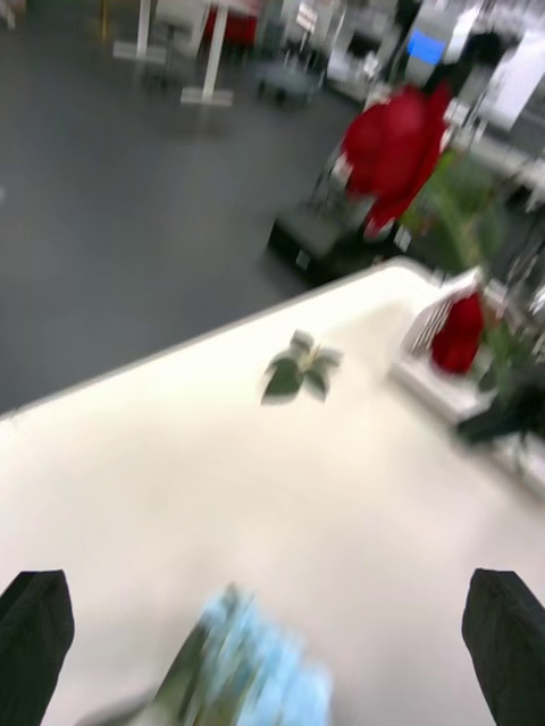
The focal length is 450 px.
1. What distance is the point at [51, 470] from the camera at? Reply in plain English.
It's roughly 17.9 inches from the lens.
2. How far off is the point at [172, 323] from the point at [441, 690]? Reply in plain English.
They're about 62.4 inches apart.
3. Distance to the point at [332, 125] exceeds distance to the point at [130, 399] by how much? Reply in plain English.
by 162.8 inches
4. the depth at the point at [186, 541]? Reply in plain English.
That's 17.5 inches.
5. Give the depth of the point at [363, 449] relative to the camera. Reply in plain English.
23.6 inches or so.
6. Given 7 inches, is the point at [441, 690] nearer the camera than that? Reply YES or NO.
NO.
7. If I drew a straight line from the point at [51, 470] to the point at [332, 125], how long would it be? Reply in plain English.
Close to 199.1 inches.
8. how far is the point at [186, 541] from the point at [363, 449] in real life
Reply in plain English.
I'd say 10.5 inches.
